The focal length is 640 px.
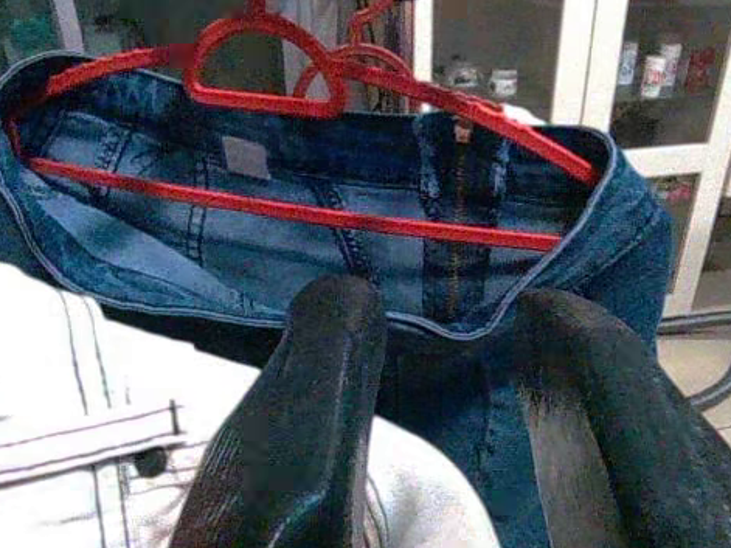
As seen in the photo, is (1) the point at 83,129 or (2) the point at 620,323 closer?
(2) the point at 620,323

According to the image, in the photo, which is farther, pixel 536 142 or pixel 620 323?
pixel 536 142

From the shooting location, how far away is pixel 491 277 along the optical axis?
0.286 meters

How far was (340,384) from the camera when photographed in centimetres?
7.1

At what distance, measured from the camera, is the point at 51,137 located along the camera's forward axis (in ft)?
0.957

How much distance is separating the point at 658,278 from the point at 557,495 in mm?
203

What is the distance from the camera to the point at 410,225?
11.16 inches

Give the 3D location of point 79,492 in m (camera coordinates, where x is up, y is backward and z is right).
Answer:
(-0.051, -0.153, -0.066)

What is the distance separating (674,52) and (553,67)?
0.758 feet

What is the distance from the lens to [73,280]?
0.258 meters

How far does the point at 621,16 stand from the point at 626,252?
2.909 feet

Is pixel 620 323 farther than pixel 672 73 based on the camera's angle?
No

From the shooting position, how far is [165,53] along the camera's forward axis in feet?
0.851

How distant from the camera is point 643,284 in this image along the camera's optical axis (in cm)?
25.8

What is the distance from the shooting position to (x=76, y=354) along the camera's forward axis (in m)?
0.159

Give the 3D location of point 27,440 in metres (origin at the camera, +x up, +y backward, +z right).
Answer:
(-0.038, -0.150, -0.077)
